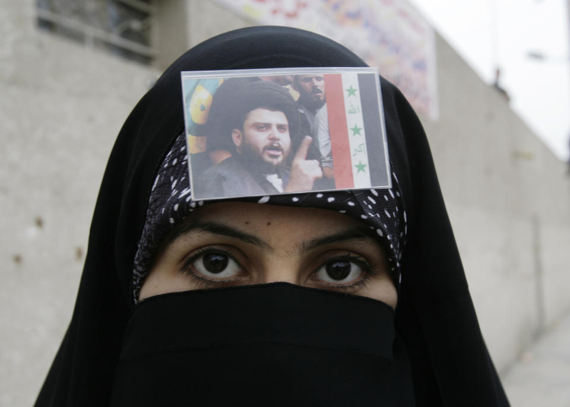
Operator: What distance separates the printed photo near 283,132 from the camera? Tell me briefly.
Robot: About 369 millimeters from the camera.
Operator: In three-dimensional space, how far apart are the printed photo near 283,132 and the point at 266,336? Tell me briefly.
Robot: About 101 millimeters apart.
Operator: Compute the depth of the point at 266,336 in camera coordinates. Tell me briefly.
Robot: About 376 millimeters.
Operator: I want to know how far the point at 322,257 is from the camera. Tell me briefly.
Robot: 392 millimeters, roughly.
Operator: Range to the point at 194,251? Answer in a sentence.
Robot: It's about 387 millimeters away.
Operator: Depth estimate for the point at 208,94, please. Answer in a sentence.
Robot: I'd say 373 millimeters.
